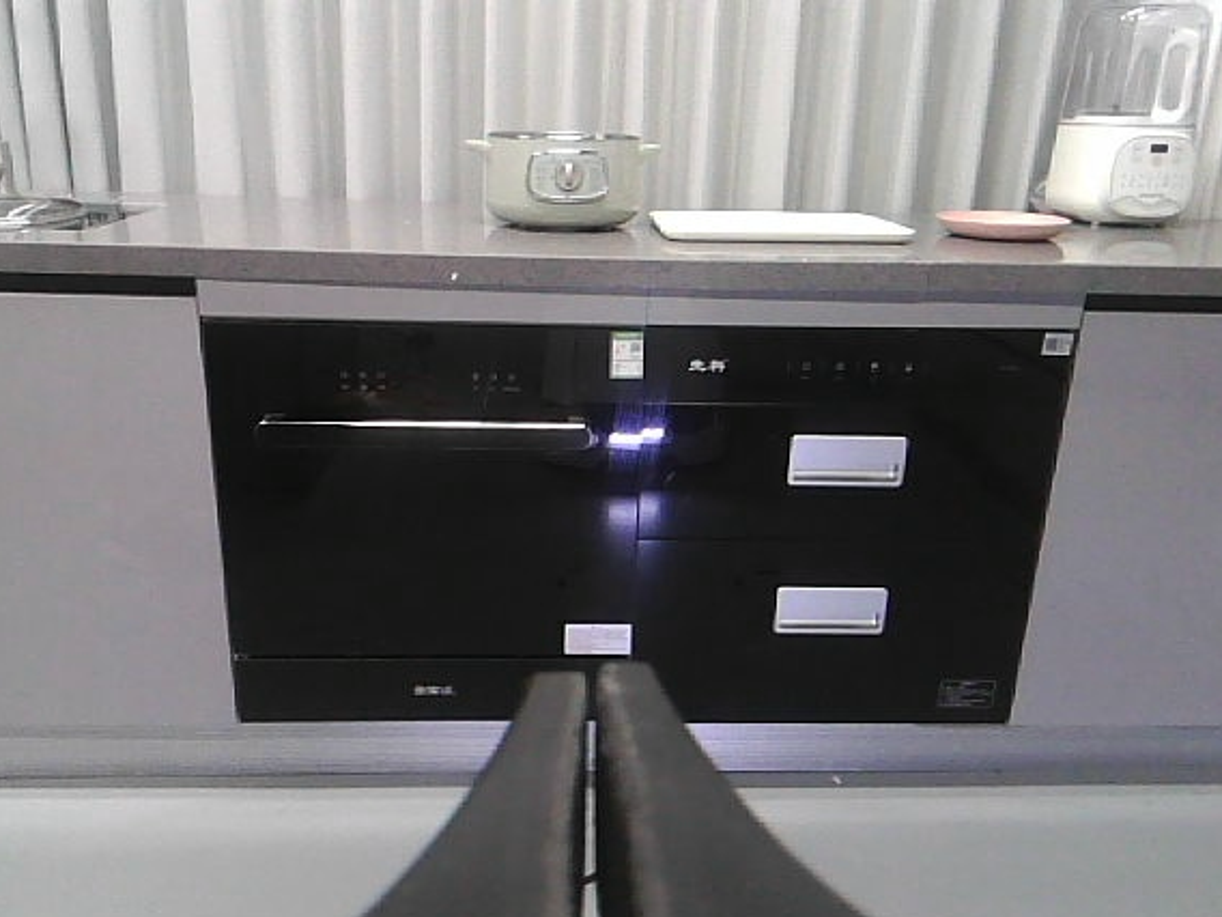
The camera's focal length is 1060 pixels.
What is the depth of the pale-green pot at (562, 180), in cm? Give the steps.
Real span ~ 25.1 cm
Opposite edges: (483, 177), (647, 184)
Span in the image = sqrt((647 - 483)**2 + (184 - 177)**2) = 164 px
Distance = focal length * real span / span in the image = 1060 * 25.1 / 164 = 162.2 cm
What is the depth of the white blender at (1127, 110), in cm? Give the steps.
Real span ~ 24.5 cm
Opposite edges: (1063, 101), (1199, 120)
Span in the image = sqrt((1199 - 1063)**2 + (120 - 101)**2) = 137 px
Distance = focal length * real span / span in the image = 1060 * 24.5 / 137 = 189.6 cm
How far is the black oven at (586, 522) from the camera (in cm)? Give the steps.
Real span ~ 117.1 cm
Opposite edges: (221, 519), (1042, 526)
Span in the image = sqrt((1042 - 221)**2 + (526 - 519)**2) = 821 px
Distance = focal length * real span / span in the image = 1060 * 117.1 / 821 = 151.2 cm
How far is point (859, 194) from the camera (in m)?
2.019
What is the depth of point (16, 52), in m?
1.869
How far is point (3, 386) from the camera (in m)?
1.408
